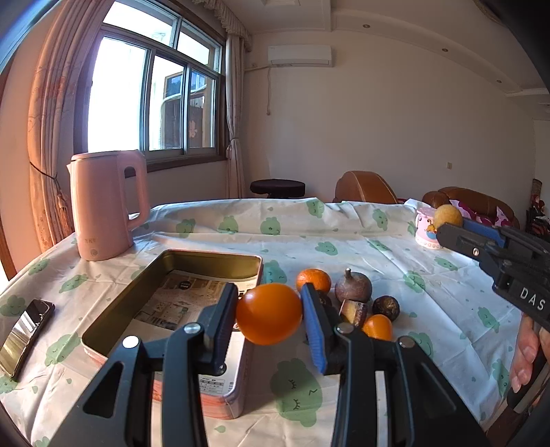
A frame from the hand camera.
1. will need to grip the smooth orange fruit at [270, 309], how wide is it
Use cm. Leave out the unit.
3.6
